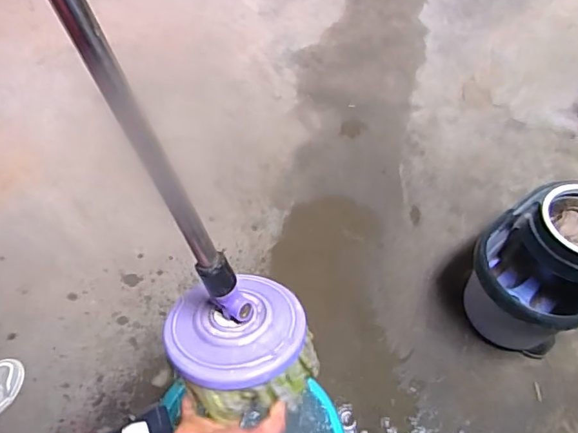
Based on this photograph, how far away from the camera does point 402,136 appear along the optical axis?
1736 mm

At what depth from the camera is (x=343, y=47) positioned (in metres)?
1.921

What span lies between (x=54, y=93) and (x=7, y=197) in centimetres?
46.5

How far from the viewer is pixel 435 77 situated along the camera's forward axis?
6.503 feet

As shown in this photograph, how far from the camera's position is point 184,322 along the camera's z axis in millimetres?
543

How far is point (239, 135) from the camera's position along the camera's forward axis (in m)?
1.676

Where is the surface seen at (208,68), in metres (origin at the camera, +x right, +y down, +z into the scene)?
(-0.303, -0.556, 1.768)

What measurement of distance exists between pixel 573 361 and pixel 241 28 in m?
1.531

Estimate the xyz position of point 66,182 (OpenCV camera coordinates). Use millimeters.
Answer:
(-667, -103, 1406)

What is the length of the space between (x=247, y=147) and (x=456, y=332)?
85.4 cm

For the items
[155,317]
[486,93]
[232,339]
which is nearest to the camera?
[232,339]

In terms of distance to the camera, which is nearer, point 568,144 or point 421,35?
point 568,144

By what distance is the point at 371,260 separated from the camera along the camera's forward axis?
1448 millimetres

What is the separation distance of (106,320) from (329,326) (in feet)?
1.916

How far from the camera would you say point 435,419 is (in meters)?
1.224

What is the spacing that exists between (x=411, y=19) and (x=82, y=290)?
167.2 cm

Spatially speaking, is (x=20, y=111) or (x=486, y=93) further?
(x=486, y=93)

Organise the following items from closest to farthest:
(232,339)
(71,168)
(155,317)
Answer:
(232,339) < (155,317) < (71,168)

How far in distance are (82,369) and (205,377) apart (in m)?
0.802

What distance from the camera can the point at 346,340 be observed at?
1.333 metres

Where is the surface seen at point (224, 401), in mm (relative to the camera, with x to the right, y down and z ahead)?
(-69, 189, 514)

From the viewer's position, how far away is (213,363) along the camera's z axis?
0.503 m
